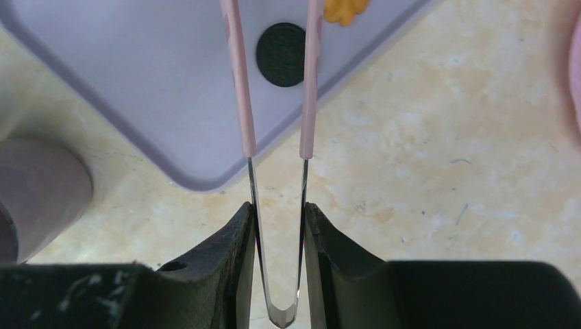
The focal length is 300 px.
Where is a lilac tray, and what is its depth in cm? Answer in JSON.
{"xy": [136, 51], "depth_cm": 22.8}
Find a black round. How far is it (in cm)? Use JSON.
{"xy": [281, 41], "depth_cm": 21.9}
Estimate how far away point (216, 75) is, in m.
0.236
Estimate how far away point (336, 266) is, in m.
0.070
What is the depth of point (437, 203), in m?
0.283
